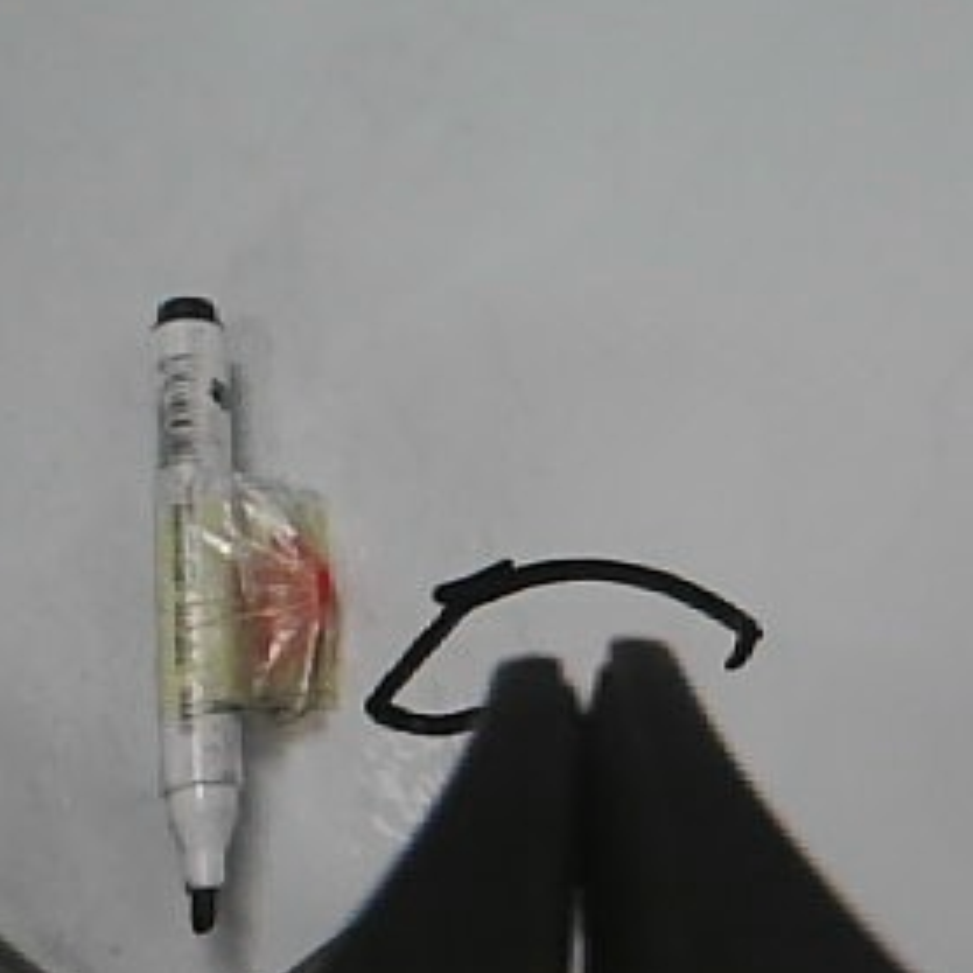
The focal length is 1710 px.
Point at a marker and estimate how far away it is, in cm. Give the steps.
Location: (201, 733)
Edge pixels: (186, 298), (206, 928)
Span in pixels = sqrt((206 - 186)^2 + (928 - 298)^2) = 630 px
Real span ≈ 12.8 cm
Distance from the camera = focal length * real span / span in pixels = 1710 * 12.8 / 630 = 34.7 cm
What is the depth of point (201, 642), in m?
0.332
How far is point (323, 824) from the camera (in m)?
0.331
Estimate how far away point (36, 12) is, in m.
0.471
